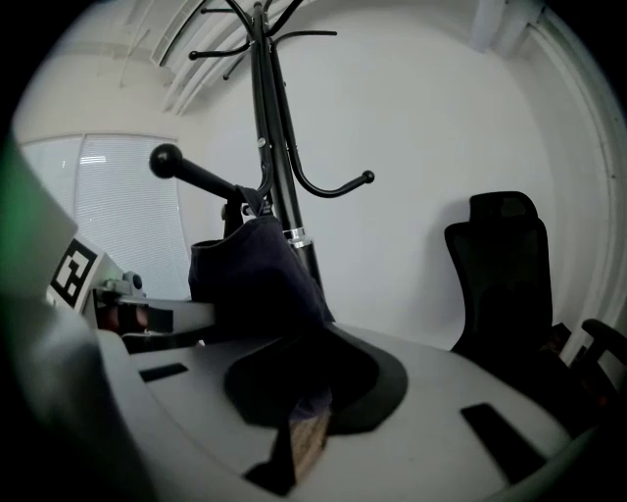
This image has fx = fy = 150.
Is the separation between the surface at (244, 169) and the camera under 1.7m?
yes

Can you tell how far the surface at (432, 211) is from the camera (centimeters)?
I'd estimate 58.4cm.

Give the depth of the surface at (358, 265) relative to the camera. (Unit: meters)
The camera is 0.815m from the surface at (358, 265).

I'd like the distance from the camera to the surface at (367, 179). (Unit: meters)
Maybe 0.212m.

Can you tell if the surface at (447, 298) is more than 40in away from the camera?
no

